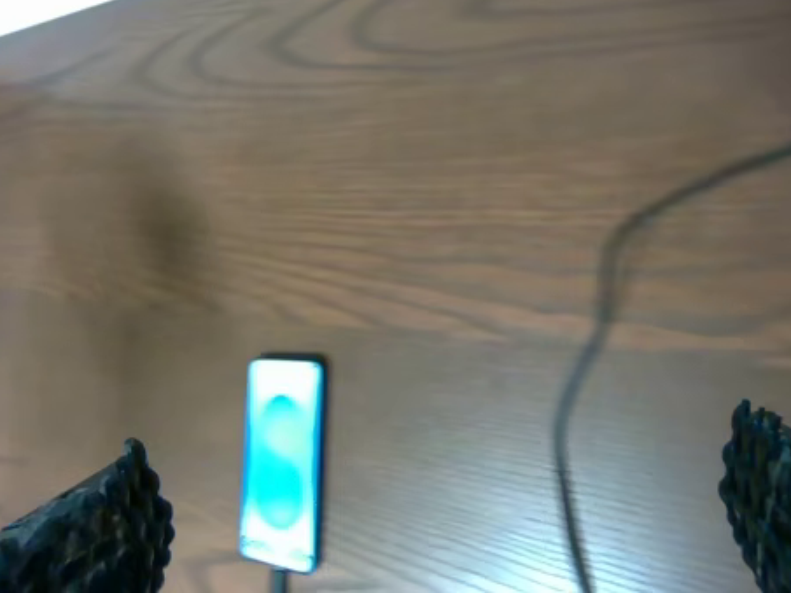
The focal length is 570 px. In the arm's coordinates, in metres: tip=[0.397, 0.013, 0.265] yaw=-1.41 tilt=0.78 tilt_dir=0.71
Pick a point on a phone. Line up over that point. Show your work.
Phone: pixel (286, 385)
Where the gripper would land: (639, 423)
Offset right in the picture ≈ -0.262 m
Offset up in the picture ≈ 0.023 m
Picture right, in the arm's axes = (cos(yaw), sin(yaw)) = (cos(-1.41), sin(-1.41)) = (0.160, -0.987)
Picture up, in the arm's axes = (-sin(yaw), cos(yaw)) = (0.987, 0.160)
Move = offset right × picture right + offset up × picture up = -0.262 × (0.160, -0.987) + 0.023 × (0.987, 0.160) = (-0.019, 0.262) m
New position = tip + move = (0.397, 0.013) + (-0.019, 0.262) = (0.378, 0.275) m
Length of the move = √((-0.019)² + 0.262²) = 0.263 m
Already lined up (within 0.02 m)? 0.263 ≥ 0.02, so no
